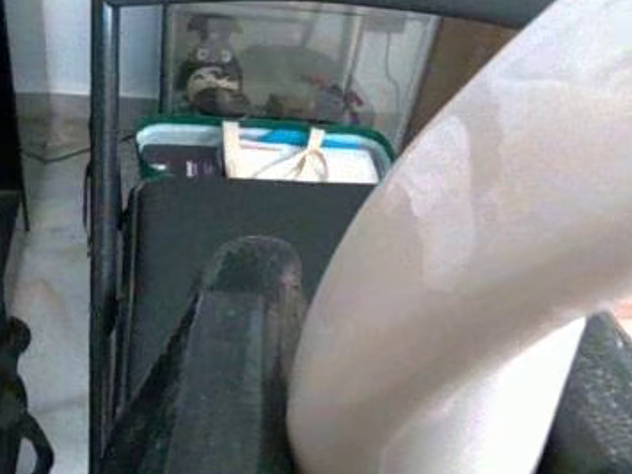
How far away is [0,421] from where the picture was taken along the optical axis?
0.735 m

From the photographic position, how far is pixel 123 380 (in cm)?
48.2

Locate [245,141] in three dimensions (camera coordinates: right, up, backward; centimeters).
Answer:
(-9.8, 13.2, -99.6)

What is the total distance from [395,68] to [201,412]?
1.219 meters

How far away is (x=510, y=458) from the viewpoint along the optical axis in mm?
60

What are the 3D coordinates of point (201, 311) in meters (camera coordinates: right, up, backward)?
(-0.012, -0.008, -0.071)

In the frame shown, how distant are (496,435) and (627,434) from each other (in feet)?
0.041

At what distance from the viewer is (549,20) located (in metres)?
0.066

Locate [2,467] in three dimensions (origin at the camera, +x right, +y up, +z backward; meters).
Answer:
(-0.338, -0.249, -0.742)

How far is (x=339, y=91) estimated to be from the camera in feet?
4.035

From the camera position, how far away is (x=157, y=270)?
1.846 feet

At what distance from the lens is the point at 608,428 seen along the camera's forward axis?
6.2 centimetres

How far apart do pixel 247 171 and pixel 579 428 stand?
89.1 centimetres

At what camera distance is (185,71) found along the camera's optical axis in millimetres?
1163

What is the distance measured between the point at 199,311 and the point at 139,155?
945mm

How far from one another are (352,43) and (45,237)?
1.969 feet

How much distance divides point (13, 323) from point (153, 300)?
1.273 feet

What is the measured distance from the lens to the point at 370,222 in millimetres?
61
